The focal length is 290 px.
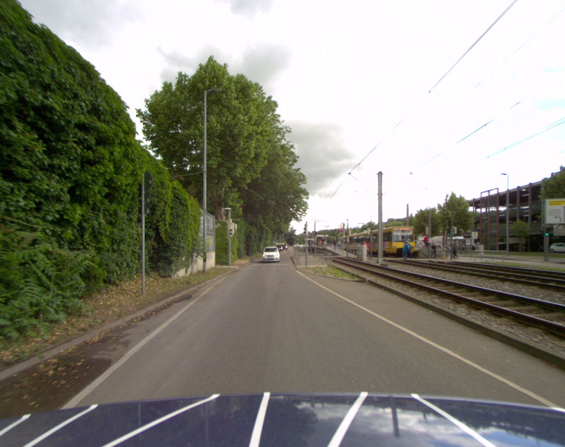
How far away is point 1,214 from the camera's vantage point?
13.1 feet

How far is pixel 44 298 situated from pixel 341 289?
8.50 meters

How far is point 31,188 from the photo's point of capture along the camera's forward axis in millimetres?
4357

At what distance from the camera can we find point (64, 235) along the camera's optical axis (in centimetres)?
527

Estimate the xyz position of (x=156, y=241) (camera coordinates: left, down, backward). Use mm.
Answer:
(5098, 736, -11239)

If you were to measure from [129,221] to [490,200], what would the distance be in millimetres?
66983

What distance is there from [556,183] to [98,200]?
42.0 meters

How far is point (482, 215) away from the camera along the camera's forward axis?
6048cm

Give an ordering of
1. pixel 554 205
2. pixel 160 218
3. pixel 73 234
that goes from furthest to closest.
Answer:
1. pixel 554 205
2. pixel 160 218
3. pixel 73 234

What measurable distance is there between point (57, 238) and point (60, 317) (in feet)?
4.73

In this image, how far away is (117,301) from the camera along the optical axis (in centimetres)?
718

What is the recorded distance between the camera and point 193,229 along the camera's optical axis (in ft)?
44.6

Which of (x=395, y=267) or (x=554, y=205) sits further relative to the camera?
(x=554, y=205)

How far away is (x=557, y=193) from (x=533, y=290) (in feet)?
101

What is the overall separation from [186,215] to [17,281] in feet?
27.0

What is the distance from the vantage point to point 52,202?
475 cm

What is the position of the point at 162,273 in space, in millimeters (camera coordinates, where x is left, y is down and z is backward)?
(4815, 2015, -11081)

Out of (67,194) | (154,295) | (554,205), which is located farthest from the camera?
(554,205)

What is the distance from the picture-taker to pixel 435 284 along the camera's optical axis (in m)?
11.4

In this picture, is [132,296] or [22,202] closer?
[22,202]

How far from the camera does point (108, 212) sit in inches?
254

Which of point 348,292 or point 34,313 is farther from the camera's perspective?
point 348,292

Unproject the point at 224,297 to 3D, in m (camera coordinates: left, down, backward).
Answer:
(1.98, 2.50, -9.36)
